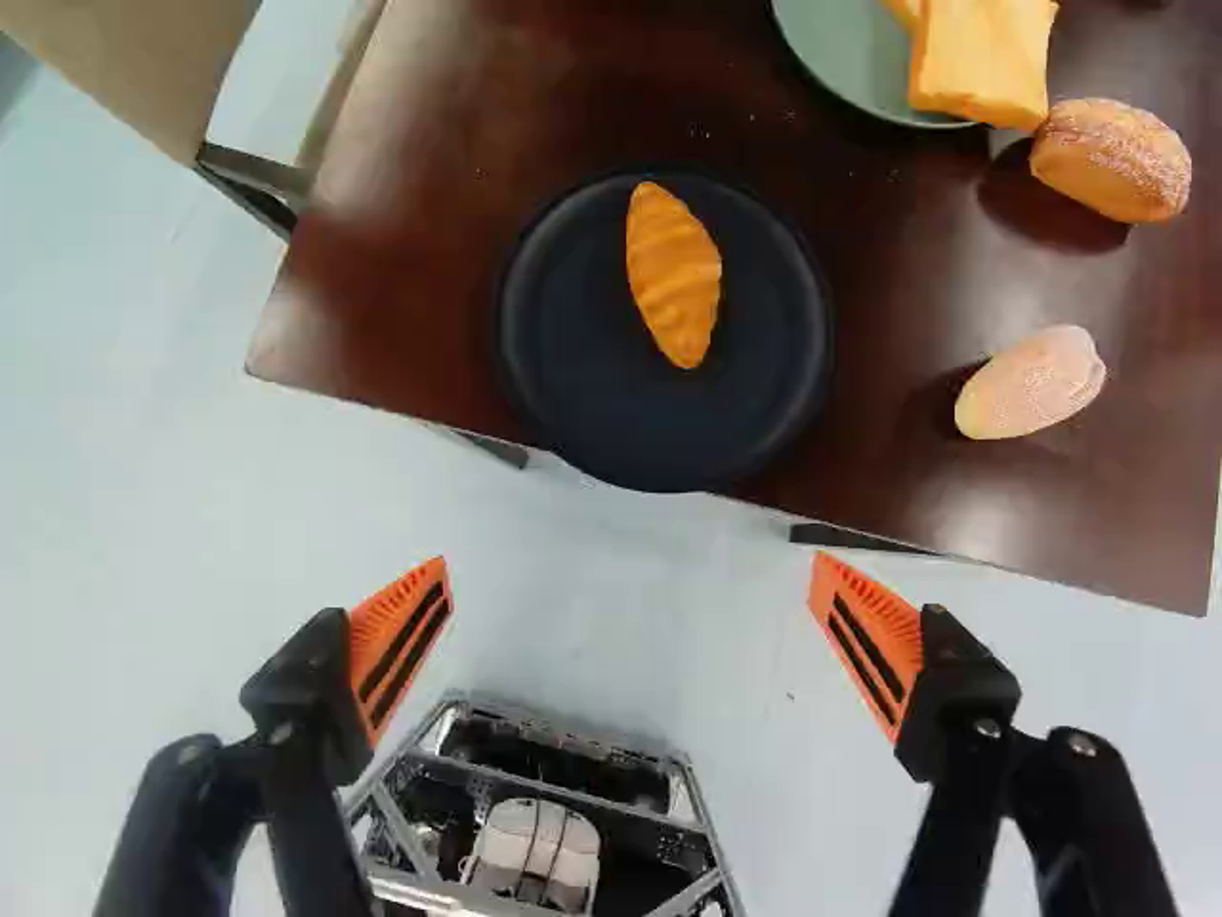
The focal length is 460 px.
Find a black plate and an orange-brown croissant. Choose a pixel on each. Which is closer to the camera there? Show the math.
Black plate: at (564, 392), depth ≈ 33.6 cm
Orange-brown croissant: at (673, 277), depth ≈ 30.4 cm
Compare the depths: 30.4 < 33.6
Closer to the camera: orange-brown croissant
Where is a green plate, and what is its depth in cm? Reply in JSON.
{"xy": [831, 54], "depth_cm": 37.7}
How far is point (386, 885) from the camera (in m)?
0.48
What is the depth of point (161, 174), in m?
1.07
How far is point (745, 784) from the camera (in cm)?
100.9
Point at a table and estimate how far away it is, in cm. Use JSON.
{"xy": [411, 251], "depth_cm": 34.9}
